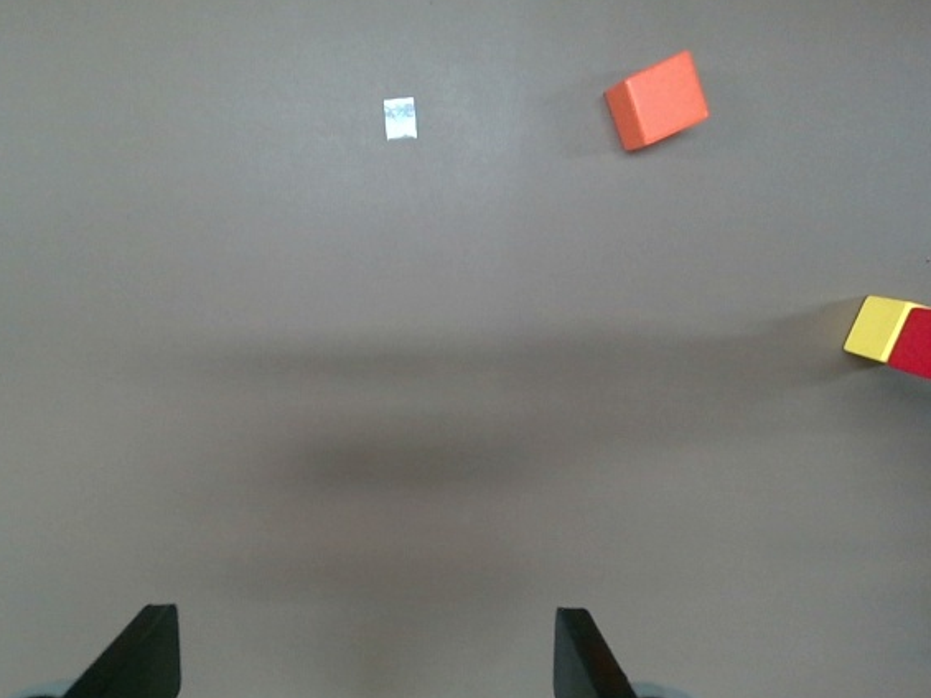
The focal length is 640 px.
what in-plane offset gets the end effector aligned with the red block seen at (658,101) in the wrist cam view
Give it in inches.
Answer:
right: 7.4 and up: 9.3
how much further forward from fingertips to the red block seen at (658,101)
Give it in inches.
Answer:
12.4
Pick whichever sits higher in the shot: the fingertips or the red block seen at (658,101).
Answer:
the red block seen at (658,101)
